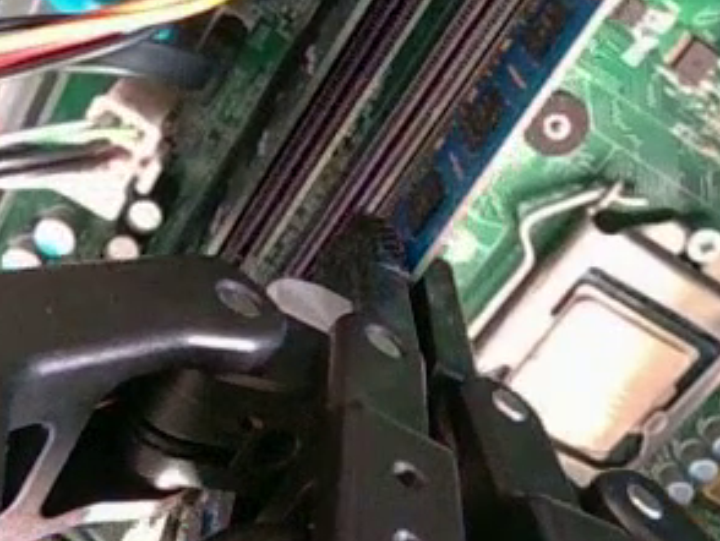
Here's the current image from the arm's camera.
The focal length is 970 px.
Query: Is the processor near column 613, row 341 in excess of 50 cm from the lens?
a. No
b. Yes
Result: a.
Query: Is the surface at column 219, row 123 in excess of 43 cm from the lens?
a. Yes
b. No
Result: b.
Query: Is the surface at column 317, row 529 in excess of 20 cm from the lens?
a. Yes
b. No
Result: b.
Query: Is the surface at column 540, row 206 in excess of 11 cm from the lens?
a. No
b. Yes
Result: b.
